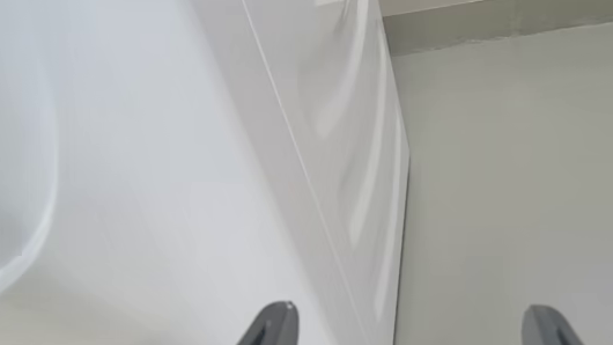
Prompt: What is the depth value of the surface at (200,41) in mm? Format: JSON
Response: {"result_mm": 236}

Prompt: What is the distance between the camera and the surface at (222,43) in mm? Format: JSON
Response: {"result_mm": 248}

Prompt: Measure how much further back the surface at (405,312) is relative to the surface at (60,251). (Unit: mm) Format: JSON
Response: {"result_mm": 194}

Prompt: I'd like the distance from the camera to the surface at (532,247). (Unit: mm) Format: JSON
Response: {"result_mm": 541}

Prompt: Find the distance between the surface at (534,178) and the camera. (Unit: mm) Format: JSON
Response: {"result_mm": 621}

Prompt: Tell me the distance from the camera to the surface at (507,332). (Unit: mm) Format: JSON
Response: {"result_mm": 466}

